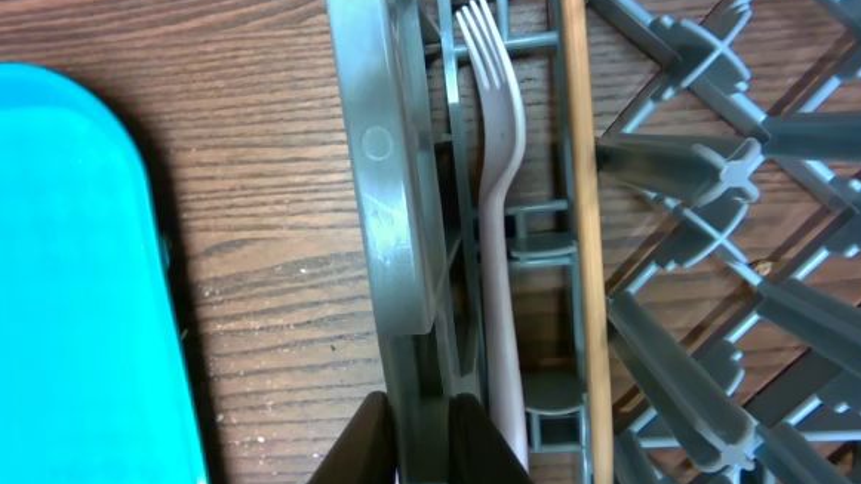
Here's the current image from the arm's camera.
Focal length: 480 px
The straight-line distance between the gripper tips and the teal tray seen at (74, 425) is 208 mm.
